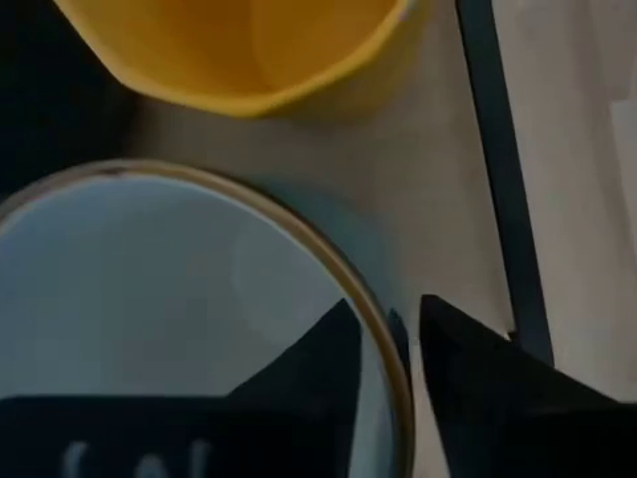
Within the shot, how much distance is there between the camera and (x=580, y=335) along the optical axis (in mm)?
303

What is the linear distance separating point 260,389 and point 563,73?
12.28 inches

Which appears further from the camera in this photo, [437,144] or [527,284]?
[437,144]

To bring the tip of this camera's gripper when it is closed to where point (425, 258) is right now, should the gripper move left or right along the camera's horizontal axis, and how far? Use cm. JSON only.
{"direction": "right", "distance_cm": 2.4}

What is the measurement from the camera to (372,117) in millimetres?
172

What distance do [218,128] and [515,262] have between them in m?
0.131

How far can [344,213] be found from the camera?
0.593 feet

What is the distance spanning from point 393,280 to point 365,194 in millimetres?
38

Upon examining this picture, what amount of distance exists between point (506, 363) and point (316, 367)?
31mm

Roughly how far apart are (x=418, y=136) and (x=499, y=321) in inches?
3.26

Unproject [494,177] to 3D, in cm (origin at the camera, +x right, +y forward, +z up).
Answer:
(5.7, 13.5, 2.0)

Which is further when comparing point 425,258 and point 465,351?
point 425,258

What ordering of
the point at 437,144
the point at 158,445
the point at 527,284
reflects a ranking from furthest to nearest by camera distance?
the point at 437,144 → the point at 527,284 → the point at 158,445

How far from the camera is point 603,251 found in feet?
0.957

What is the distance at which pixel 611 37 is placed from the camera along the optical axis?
270 mm

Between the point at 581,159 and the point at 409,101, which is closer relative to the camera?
the point at 409,101

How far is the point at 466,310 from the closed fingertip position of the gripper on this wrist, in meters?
0.078

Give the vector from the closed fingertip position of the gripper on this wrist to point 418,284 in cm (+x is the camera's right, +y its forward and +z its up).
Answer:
(2.2, 6.9, 0.1)

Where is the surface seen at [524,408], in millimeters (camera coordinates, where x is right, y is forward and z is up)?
(27, 54, -23)

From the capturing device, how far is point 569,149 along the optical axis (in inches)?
11.29

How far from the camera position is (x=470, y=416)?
0.071 m

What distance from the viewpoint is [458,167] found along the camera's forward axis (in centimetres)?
16.7

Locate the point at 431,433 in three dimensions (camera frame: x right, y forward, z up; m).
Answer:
(0.093, 0.341, -0.159)

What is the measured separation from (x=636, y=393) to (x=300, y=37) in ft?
1.112

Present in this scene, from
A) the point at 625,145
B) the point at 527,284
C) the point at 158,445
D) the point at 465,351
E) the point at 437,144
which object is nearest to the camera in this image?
the point at 158,445

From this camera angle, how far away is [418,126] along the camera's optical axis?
0.168 metres

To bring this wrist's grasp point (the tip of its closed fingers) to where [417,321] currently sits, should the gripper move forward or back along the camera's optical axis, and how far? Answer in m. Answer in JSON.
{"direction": "forward", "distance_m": 0.071}
